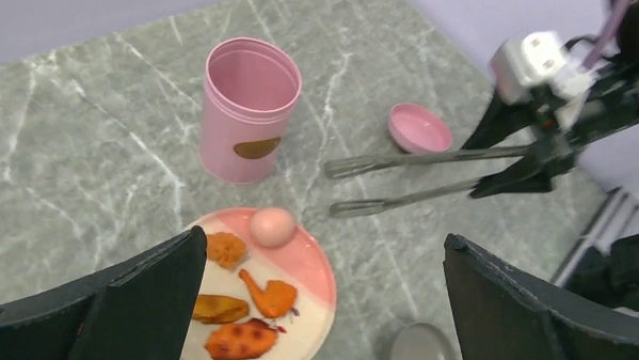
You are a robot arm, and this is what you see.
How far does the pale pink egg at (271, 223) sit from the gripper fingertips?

Close to 352 millimeters.

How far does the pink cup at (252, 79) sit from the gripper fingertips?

Close to 418 millimeters.

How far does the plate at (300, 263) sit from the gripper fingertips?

Close to 385 millimeters.

